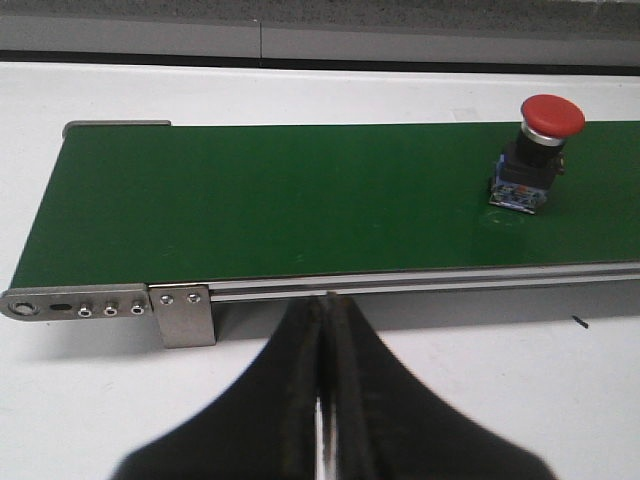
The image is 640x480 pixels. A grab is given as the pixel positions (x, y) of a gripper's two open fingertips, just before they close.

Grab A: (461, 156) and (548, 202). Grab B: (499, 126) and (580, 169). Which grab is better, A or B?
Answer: B

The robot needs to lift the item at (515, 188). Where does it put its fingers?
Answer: [[492, 137], [578, 166]]

